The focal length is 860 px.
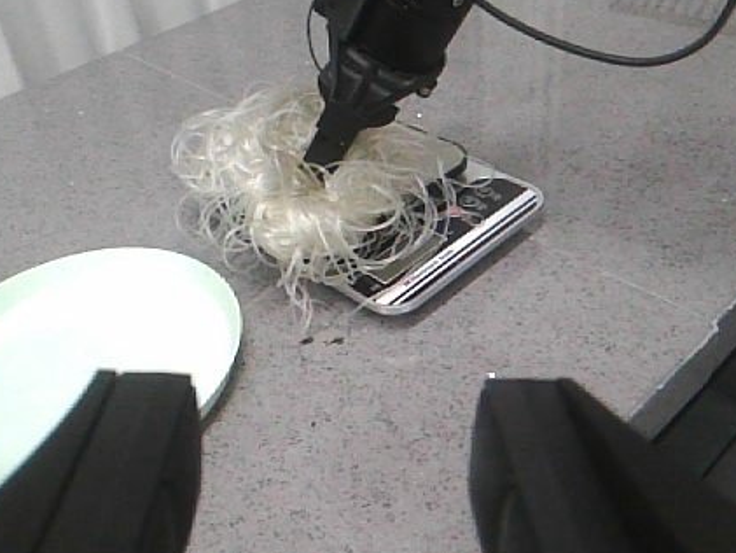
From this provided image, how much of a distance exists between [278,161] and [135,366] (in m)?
0.14

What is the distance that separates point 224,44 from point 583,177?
416mm

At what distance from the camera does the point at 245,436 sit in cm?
43.4

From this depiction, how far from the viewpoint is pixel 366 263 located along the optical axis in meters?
0.50

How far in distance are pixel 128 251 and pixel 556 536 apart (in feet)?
1.57

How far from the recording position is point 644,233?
20.94 inches

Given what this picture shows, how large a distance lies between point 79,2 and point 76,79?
3.25 inches

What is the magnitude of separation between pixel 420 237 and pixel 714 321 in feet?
0.54

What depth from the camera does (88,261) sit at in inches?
21.07

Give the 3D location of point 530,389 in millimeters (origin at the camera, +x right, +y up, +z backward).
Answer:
(21, -14, -111)

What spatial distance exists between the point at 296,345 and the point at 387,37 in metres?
0.17

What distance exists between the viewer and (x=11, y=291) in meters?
0.52

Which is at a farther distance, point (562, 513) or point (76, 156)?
point (76, 156)

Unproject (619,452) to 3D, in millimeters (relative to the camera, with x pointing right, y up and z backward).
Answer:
(26, -18, -93)

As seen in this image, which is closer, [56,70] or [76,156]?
[76,156]

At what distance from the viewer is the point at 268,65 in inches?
31.09

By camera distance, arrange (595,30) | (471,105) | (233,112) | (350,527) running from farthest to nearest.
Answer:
(595,30) → (471,105) → (233,112) → (350,527)

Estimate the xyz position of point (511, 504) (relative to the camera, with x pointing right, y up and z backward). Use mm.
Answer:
(16, -25, -97)

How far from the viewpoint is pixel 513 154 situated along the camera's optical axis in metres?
0.62

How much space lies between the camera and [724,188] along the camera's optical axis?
22.12 inches

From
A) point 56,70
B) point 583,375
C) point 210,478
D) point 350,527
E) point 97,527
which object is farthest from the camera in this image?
point 56,70

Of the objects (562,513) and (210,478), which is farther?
(210,478)

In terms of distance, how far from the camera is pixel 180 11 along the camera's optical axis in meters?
0.90
